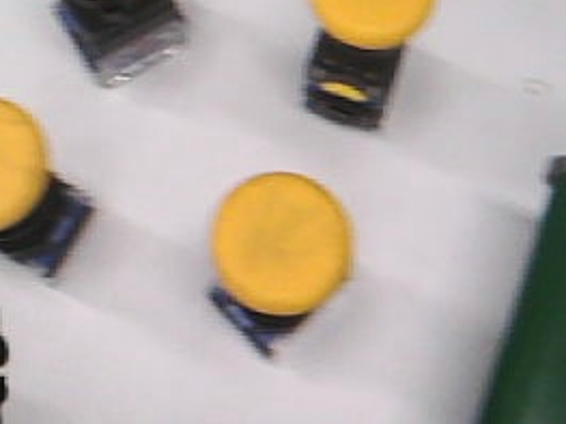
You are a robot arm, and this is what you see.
Determine whether the yellow button @ (280, 233) is narrower than 1 centimetre. Yes or no? No.
From where this photo was taken, how far away is the yellow button @ (280, 233)? Measure in cm. It's 28 centimetres away.
